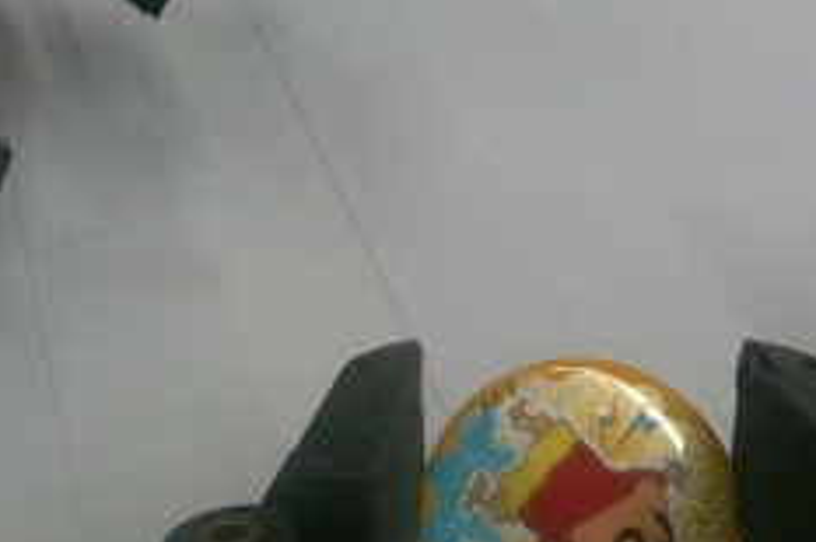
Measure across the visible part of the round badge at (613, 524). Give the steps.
Physical size ~ 3.5 cm
Opposite edges: (422, 524), (733, 524)
Apparent size = 733 - 422 = 311 px
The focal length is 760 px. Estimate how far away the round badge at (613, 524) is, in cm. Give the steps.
Distance from the camera = focal length * physical size / apparent size = 760 * 3.5 / 311 = 8.6 cm
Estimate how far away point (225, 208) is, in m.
0.233
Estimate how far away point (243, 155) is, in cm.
24.5
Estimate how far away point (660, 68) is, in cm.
27.2
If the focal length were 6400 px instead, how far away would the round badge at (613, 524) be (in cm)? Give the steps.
Distance from the camera = focal length * physical size / apparent size = 6400 * 3.5 / 311 = 72.0 cm
